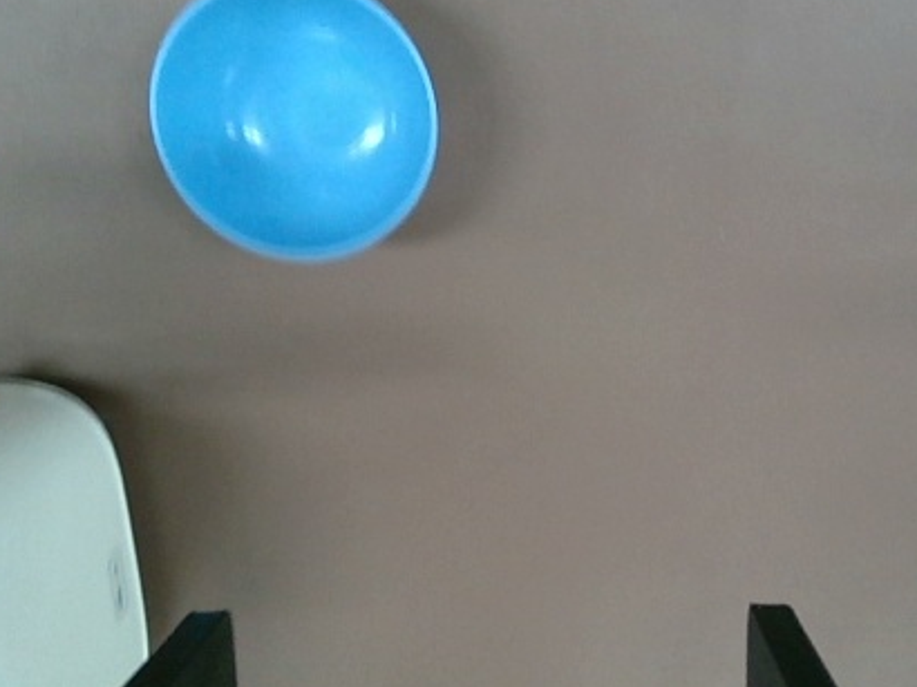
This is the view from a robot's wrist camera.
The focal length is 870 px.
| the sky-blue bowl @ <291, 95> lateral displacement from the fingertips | left by 12.4 cm |
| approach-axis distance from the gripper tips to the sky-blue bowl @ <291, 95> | 29.5 cm |
